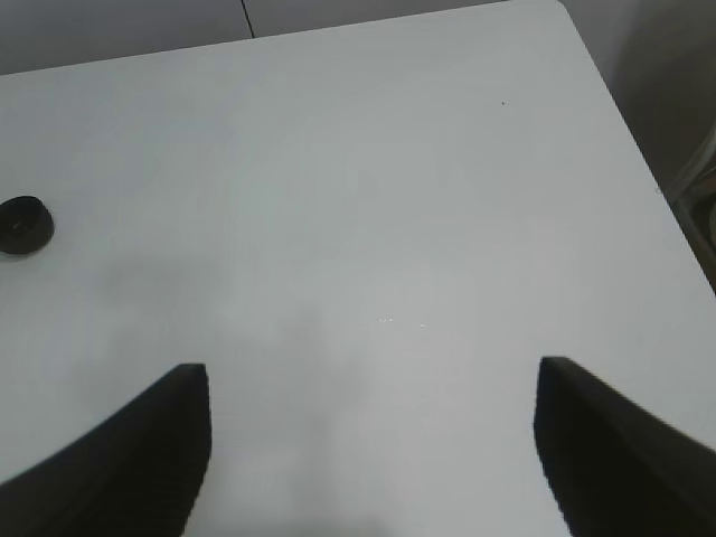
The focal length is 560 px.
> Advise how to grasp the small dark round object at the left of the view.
Grip it gently by its sides.
> Which one is more in the foreground, the point at (25, 204) or the point at (247, 88)?
the point at (25, 204)
> Can you tell me whether the point at (110, 480) or the point at (179, 228) is closer to the camera?
the point at (110, 480)
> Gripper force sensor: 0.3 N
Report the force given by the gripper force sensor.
The gripper force sensor reads 0.3 N.
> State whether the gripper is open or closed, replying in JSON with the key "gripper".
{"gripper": "open"}
> At what distance from the camera does the point at (637, 159) appear? In centimetres, please. Round it.
about 46 cm
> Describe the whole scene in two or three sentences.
A plain, pale grey surface fills most of the view, with faint shadows across it. A small black round object sits at the left edge, and two dark gripper fingers reach in from the bottom corners. Beyond the surface's edges, darker grey areas are visible along the top and right.
